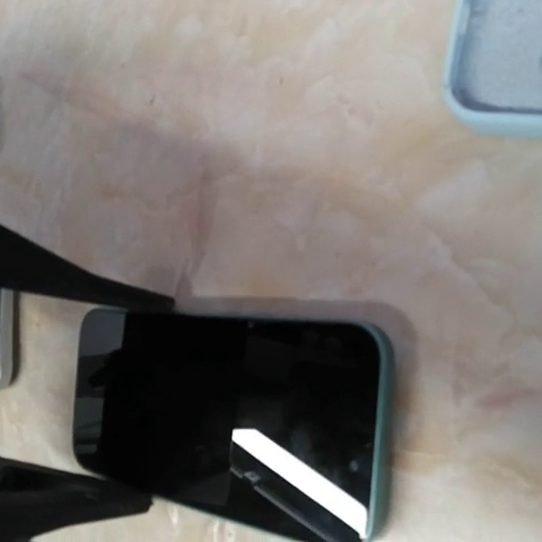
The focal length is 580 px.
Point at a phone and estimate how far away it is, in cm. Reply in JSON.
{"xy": [245, 420], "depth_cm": 18.7}
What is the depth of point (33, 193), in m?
0.30
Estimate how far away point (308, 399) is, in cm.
17.5
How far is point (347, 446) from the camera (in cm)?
16.5
